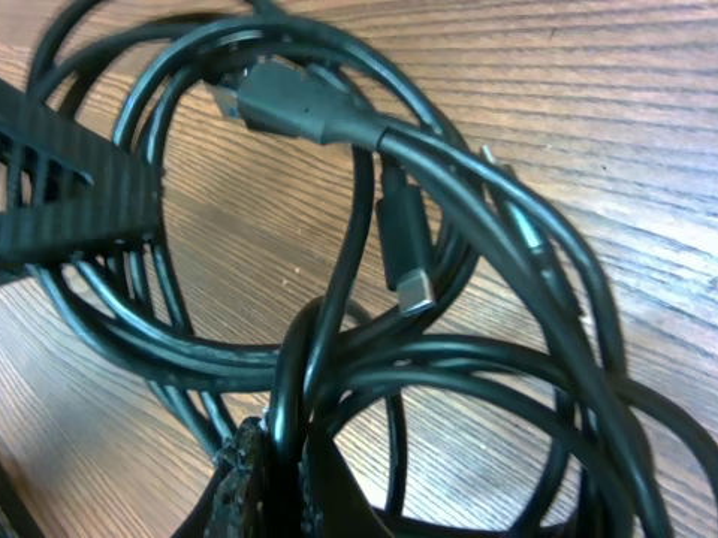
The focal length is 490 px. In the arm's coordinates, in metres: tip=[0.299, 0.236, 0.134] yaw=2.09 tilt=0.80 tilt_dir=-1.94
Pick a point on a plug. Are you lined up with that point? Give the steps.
Plug: pixel (401, 214)
Going straight down, the gripper lands at: (477, 391)
Error right in the image ≈ 0.017 m (measured parallel to the ground, though from here the point appears left of the landing spot)
Error up in the image ≈ 0.048 m
Image right, in the arm's axes = (cos(yaw), sin(yaw)) = (cos(2.09), sin(2.09)) = (-0.496, 0.868)
Image up, in the arm's axes = (-sin(yaw), cos(yaw)) = (-0.868, -0.496)
Move = error right × image right + error up × image up = 0.017 × (-0.496, 0.868) + 0.048 × (-0.868, -0.496) = (-0.050, -0.009) m
Goal = tip + move = (0.299, 0.236) + (-0.050, -0.009) = (0.249, 0.227) m
Distance to move = √((-0.050)² + (-0.009)²) = 0.051 m
Lined up (within 0.02 m)? 0.051 ≥ 0.02, so no
